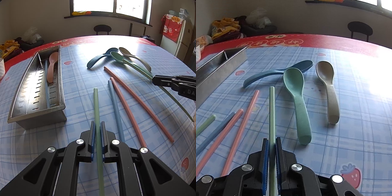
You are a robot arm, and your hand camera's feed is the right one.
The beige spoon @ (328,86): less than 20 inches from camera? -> yes
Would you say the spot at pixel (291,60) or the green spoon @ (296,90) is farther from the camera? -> the spot at pixel (291,60)
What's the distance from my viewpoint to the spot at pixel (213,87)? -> 9.3 inches
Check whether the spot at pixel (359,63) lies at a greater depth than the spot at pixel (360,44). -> no
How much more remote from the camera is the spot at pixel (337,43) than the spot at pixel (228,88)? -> 7.7 inches
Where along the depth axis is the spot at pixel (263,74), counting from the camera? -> 9.3 inches
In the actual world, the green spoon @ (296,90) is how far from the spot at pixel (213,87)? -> 7.0 inches
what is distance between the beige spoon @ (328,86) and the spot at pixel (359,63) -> 7.4 inches
